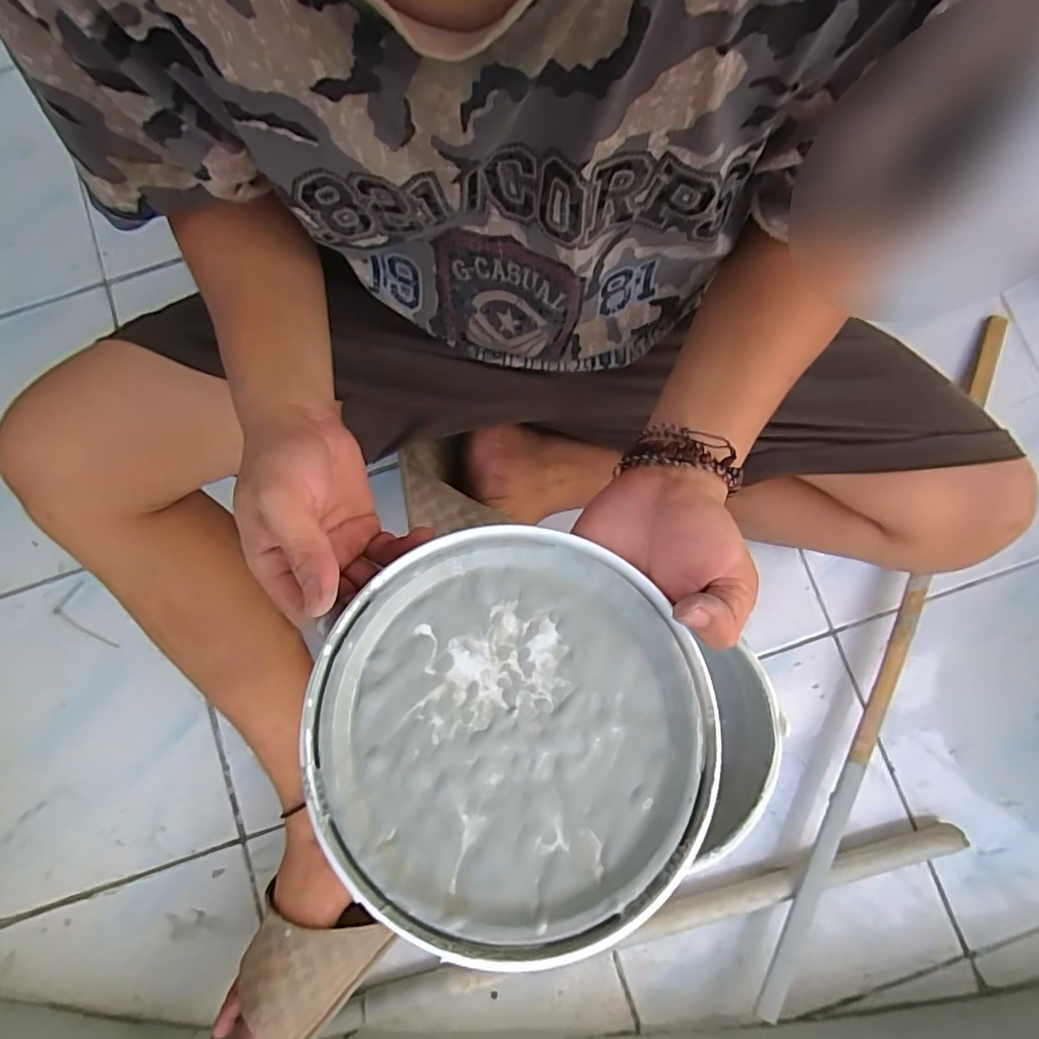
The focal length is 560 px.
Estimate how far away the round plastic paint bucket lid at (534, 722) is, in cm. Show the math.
Edges: (509, 525), (509, 972)
Real size ≈ 19.7 cm
Apparent size = 972 - 525 = 447 px
Distance = focal length × real size / apparent size = 560 × 19.7 / 447 = 24.7 cm
